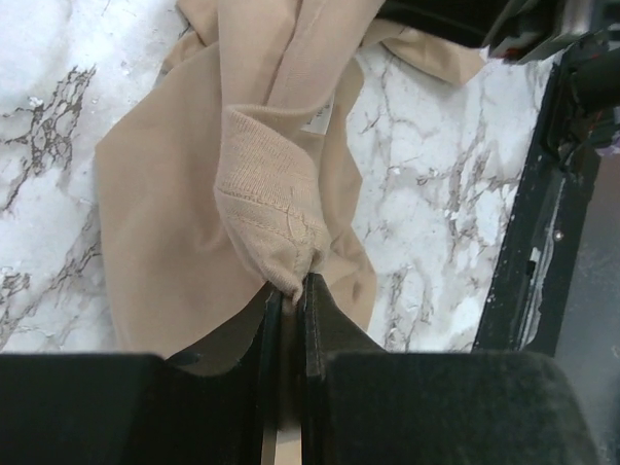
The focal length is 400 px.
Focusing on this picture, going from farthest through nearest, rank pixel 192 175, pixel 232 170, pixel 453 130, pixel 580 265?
pixel 580 265, pixel 453 130, pixel 192 175, pixel 232 170

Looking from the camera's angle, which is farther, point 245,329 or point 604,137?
point 604,137

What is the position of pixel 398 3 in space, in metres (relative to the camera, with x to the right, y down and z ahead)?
(0.043, -0.111, 0.193)

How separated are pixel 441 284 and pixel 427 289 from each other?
0.060 ft

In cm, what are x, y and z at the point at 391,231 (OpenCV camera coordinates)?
(6.8, 0.0, 33.9)

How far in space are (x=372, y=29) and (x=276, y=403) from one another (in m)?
0.213

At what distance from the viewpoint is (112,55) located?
0.794ft

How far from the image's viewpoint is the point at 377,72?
1.114ft

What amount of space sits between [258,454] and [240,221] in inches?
2.73

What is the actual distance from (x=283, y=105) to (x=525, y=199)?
14.49 inches

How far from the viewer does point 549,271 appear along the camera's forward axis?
443 millimetres

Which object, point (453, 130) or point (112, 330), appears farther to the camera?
point (453, 130)

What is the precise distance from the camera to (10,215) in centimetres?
21.5

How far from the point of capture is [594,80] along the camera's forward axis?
442 millimetres

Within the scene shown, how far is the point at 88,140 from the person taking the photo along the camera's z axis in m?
0.234

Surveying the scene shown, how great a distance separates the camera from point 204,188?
0.213 metres

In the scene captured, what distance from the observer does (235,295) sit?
21.0 centimetres

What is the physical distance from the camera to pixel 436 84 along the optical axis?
373mm

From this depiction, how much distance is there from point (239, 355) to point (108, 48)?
239 mm

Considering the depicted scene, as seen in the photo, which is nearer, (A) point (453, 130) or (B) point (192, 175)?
(B) point (192, 175)

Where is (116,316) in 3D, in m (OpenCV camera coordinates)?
(-0.104, 0.045, 0.217)

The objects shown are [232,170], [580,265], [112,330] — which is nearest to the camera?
[232,170]

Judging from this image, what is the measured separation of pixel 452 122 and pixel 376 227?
0.138m
